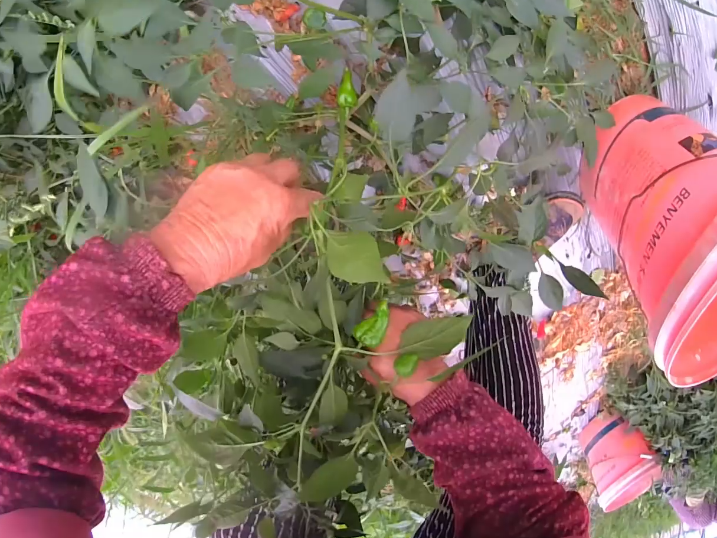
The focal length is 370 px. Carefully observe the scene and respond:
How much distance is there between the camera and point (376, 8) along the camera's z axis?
0.872 feet

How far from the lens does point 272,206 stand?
0.232m

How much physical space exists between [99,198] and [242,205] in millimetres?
99

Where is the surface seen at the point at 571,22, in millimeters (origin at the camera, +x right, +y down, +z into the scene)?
(345, -363, 391)

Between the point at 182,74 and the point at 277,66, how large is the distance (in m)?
0.289

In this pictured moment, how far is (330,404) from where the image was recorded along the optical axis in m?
0.314

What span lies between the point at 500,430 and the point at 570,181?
45.3 centimetres

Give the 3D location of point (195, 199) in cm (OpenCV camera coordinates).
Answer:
(-10.9, -4.6, 22.4)

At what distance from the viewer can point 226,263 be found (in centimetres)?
22.3

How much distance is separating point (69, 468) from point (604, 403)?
1622 millimetres

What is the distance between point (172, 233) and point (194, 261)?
0.025 metres

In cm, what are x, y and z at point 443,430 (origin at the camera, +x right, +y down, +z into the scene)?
(7.4, 13.3, 27.7)

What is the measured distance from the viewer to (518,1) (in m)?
0.245

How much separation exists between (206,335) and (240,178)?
7.02 inches

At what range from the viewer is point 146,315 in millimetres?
185

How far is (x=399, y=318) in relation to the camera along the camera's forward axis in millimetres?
339

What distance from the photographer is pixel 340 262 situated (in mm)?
220

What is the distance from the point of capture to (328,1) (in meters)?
0.379
